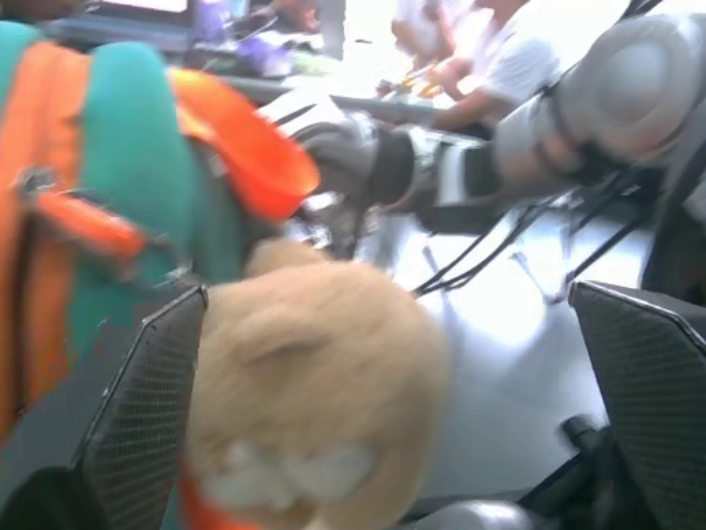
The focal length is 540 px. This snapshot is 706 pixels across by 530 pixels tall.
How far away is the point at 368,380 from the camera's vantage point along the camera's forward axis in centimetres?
12.5

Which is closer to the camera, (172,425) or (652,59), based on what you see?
(172,425)

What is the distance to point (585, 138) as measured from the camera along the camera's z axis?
327 millimetres

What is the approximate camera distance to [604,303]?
0.101 meters

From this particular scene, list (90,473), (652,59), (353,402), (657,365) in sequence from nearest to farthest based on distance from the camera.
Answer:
(90,473) < (657,365) < (353,402) < (652,59)

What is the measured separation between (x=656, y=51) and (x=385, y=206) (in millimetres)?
183

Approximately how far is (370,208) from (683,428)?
0.312 meters

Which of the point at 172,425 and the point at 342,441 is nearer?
the point at 172,425

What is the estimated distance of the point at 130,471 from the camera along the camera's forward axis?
0.221 ft

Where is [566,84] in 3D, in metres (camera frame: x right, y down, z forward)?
(0.131, -0.112, 0.335)

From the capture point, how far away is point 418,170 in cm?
38.4

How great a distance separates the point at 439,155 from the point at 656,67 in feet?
0.487

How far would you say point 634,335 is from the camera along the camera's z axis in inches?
3.50

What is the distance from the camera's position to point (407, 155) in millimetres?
379

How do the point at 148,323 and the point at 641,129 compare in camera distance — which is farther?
the point at 641,129

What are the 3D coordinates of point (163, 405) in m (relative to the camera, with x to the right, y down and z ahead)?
(-0.028, 0.021, 0.079)

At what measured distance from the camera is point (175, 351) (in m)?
0.084

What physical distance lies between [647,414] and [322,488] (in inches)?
3.02

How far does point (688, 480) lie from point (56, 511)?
8.0cm

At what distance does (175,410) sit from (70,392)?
0.073 feet

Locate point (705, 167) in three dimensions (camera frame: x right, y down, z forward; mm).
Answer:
(156, -43, 243)

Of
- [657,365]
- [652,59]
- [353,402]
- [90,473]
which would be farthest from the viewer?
[652,59]

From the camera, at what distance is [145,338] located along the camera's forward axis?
2.86 inches
